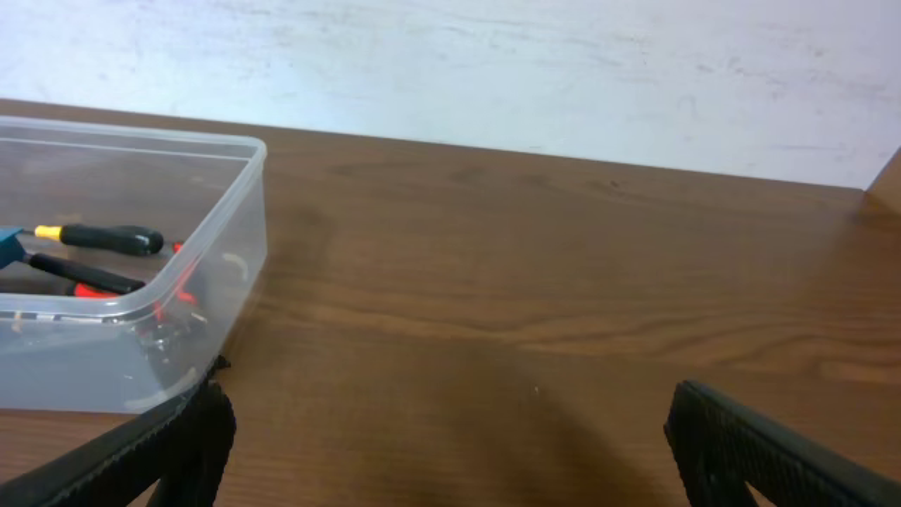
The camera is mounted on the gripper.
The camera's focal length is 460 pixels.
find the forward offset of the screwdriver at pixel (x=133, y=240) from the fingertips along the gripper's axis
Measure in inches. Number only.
10.0
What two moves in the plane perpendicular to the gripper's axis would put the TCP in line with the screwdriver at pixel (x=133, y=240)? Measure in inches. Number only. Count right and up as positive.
-9.8, -2.7
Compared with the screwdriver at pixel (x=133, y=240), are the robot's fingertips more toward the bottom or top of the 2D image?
bottom
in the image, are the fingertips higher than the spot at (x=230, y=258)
no
